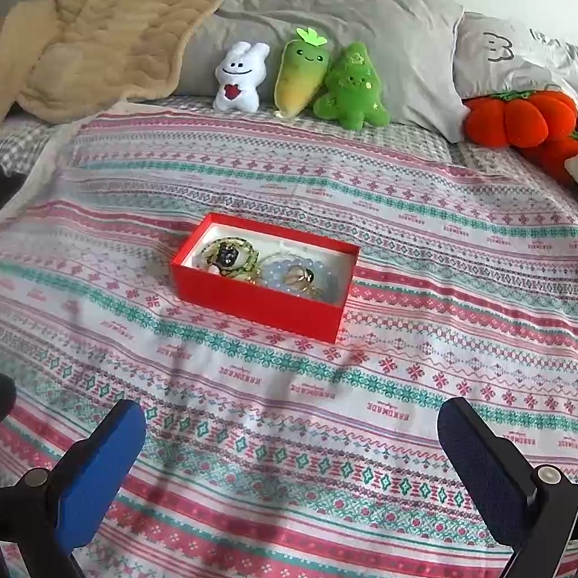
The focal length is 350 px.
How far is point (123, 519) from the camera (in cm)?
20.7
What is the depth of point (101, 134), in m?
0.609
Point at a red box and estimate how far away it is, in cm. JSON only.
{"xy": [265, 280], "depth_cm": 34.2}
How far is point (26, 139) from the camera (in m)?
0.718
